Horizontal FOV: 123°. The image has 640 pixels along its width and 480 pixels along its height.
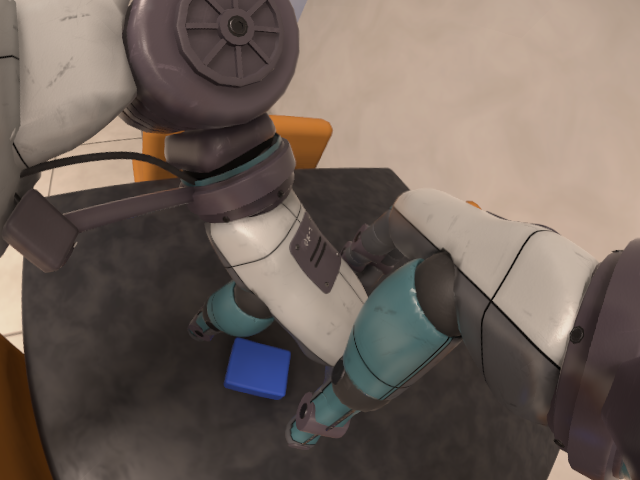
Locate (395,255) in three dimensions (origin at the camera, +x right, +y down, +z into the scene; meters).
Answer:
(0.060, 0.012, 0.230)

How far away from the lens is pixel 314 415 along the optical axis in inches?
5.22

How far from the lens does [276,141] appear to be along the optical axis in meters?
0.152

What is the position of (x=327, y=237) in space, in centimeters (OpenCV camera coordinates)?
(1.4, -0.5, 54.4)

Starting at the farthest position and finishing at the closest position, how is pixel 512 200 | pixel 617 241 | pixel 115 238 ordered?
1. pixel 512 200
2. pixel 617 241
3. pixel 115 238

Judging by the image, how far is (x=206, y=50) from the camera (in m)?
0.085

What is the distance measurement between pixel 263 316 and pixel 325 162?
6.426 ft

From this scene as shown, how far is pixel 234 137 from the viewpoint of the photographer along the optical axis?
4.57 inches

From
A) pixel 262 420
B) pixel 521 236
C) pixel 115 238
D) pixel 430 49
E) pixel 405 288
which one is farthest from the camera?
pixel 430 49

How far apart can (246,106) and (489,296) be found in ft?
0.352

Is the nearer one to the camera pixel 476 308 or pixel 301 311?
pixel 476 308

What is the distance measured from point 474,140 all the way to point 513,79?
0.345m

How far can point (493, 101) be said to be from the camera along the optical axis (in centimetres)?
105.6

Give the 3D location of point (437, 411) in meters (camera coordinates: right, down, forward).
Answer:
(0.182, 0.265, 0.383)

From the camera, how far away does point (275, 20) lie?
100mm

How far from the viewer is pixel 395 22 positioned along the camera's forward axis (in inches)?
52.32

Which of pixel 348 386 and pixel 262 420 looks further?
pixel 262 420

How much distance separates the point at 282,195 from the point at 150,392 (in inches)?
11.16

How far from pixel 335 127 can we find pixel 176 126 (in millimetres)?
1918

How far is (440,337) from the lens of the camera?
89mm

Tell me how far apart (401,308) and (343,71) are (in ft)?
6.506

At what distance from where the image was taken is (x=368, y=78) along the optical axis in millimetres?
1583
